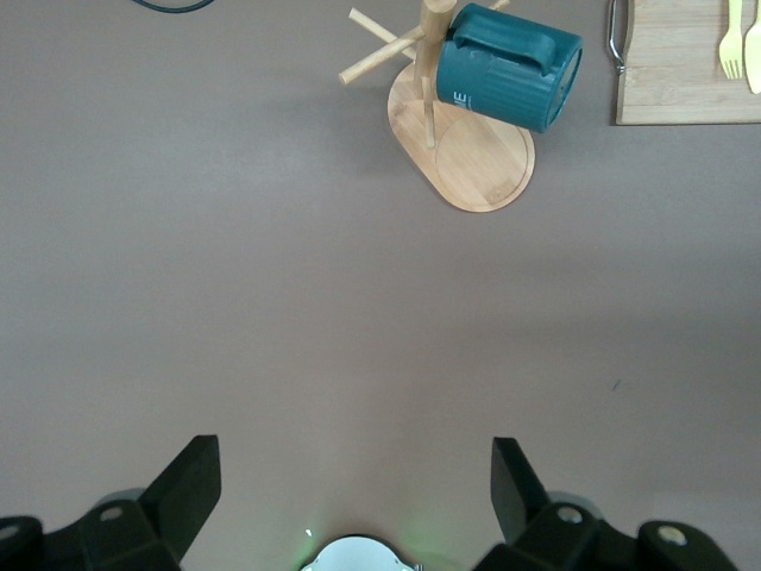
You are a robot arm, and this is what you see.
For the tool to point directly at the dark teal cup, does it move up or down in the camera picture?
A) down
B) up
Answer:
B)
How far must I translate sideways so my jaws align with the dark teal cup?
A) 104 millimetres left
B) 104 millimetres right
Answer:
B)
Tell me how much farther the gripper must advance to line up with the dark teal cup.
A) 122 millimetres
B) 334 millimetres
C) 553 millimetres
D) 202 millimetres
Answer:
D)
